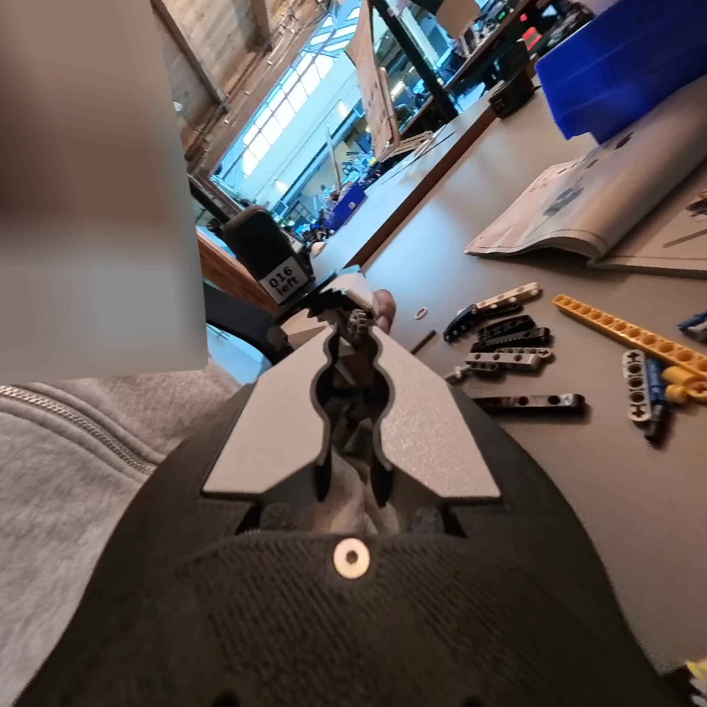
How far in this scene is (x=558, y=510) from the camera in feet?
0.200

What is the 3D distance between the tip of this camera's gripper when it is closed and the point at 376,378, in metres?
0.053

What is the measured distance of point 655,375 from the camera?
0.131 metres

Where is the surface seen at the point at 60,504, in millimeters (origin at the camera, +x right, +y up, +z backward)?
(-139, -72, -141)

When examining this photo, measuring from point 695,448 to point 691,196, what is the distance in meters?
0.160

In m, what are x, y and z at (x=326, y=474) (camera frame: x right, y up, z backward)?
(-0.007, -0.031, -0.076)

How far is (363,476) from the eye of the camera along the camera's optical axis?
240 mm

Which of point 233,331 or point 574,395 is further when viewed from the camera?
point 233,331

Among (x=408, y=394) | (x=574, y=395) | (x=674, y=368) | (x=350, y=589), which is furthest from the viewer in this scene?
(x=574, y=395)

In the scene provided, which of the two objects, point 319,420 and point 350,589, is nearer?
point 350,589

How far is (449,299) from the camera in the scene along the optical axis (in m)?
0.325

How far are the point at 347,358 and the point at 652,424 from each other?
0.174 meters

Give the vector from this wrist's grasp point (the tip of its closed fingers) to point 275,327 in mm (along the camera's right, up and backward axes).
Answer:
(-64, 7, -92)

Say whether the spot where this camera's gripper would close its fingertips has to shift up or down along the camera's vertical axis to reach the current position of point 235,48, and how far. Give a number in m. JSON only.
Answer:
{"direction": "up", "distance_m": 4.621}

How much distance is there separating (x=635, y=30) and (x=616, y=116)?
6.6 cm

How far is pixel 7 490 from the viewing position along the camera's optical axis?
0.423 ft

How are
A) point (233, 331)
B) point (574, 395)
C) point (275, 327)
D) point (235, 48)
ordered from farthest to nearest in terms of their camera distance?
point (235, 48), point (233, 331), point (275, 327), point (574, 395)

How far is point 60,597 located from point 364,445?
0.657 feet

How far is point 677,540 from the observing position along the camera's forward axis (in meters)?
0.101

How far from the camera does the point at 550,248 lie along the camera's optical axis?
0.248 meters

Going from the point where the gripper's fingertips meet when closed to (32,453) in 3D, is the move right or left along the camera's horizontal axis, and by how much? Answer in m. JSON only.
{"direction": "left", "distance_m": 0.154}

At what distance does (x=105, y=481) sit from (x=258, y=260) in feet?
0.615

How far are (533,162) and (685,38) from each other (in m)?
0.217

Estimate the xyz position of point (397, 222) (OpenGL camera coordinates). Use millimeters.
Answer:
(114, 337, -763)

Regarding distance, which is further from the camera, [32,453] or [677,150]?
[677,150]

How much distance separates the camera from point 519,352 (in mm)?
199

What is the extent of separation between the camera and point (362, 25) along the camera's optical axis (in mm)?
1067
